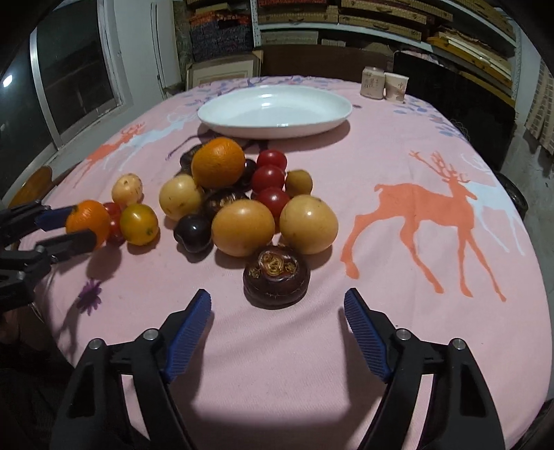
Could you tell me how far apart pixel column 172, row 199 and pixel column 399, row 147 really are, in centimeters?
~30.4 centimeters.
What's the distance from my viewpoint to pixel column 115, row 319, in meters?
~0.117 meters.
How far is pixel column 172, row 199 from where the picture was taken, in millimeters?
~157 millimeters.
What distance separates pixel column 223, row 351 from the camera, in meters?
~0.111 meters.
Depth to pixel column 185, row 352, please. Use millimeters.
~74 millimeters.
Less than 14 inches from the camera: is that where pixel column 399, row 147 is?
Yes.
